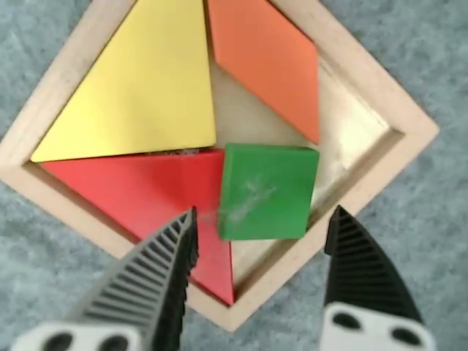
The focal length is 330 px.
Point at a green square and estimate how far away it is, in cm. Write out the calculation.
Position in the image: (267, 191)
Opposite edges: (262, 239), (272, 145)
Span in the image = √((272 − 262)² + (239 − 145)²) = 95 px
True span ≈ 3.8 cm
Distance = focal length × true span / span in the image = 330 × 3.8 / 95 = 13.2 cm
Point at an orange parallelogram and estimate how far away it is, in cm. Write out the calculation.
Position in the image: (267, 63)
Opposite edges: (248, 89), (298, 30)
Span in the image = √((298 − 248)² + (89 − 30)²) = 77 px
True span ≈ 2.6 cm
Distance = focal length × true span / span in the image = 330 × 2.6 / 77 = 11.1 cm
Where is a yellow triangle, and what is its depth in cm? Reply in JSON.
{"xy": [140, 88], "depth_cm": 11.7}
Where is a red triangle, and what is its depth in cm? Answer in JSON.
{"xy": [140, 191], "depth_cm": 13.0}
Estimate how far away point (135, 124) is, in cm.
12.1
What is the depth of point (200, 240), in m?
0.137
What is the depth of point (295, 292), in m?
0.148
